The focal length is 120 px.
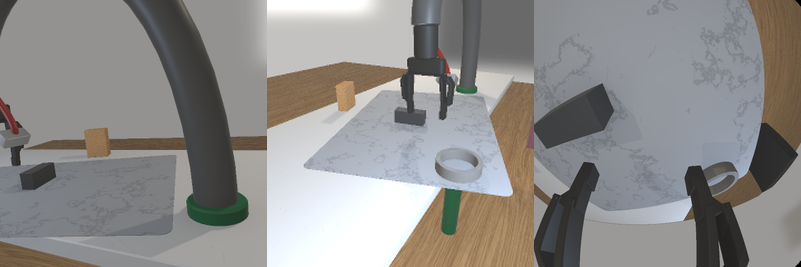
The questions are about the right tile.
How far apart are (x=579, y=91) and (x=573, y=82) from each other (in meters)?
0.01

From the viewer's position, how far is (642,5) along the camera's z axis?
2.46 inches

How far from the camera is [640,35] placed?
81mm

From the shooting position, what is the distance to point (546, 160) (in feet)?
0.47

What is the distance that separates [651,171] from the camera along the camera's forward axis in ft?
0.61

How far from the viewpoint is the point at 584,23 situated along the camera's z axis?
2.34 inches

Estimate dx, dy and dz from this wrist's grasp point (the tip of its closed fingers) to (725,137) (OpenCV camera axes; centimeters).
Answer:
(11.1, -2.9, 6.5)

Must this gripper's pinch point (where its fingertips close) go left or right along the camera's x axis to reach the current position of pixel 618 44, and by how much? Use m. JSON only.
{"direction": "left", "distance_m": 0.018}

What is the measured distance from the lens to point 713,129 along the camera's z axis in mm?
155

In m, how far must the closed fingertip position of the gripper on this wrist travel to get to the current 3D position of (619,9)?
0.15

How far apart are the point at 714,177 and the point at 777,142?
1.42 meters

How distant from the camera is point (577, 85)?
9.4 cm

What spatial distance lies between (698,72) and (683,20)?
0.183ft

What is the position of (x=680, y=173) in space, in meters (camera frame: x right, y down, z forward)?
(0.024, 0.070, 0.202)

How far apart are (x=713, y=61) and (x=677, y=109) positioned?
2.61 inches

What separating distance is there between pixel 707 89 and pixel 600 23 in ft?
0.42

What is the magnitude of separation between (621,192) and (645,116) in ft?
0.60

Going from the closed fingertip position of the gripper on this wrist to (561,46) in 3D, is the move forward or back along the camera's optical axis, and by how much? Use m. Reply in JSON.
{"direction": "back", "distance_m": 0.037}

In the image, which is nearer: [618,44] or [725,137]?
[618,44]

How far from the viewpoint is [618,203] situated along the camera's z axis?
25.4 centimetres

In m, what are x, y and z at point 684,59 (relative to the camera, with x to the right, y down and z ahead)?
(0.019, -0.070, 0.101)

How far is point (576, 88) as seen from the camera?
0.10 meters

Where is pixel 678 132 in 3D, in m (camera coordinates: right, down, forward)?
(0.013, -0.001, 0.149)
